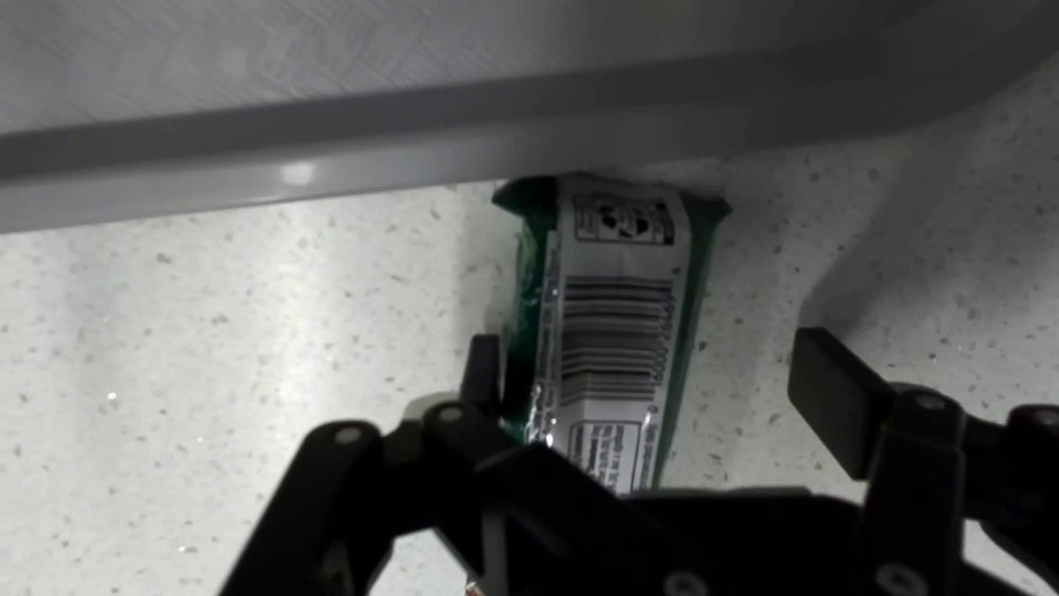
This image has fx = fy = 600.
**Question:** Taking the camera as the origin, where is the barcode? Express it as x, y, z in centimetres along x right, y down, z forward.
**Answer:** (1.9, 0.4, 13.9)

